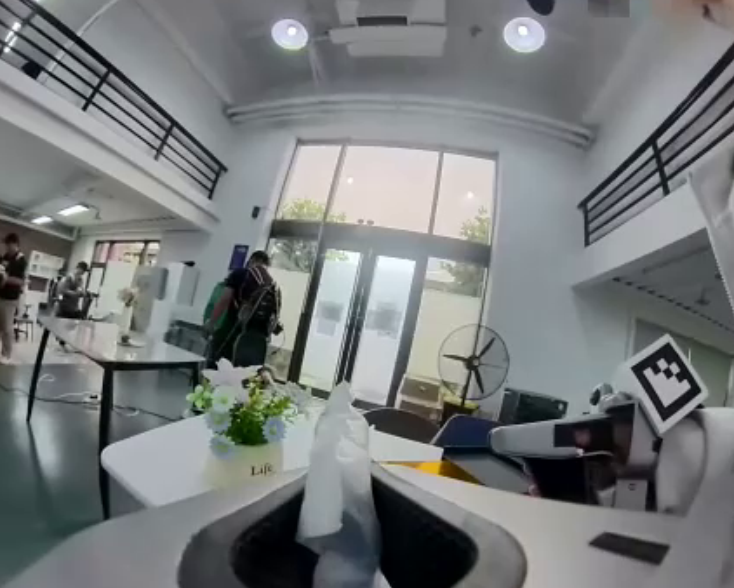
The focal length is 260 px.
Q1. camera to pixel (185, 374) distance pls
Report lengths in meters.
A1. 2.979 m

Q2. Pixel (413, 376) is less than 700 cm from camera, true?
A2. Yes

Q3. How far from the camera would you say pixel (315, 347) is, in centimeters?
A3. 380.0 cm

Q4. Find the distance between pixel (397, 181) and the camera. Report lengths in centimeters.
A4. 423.4 cm

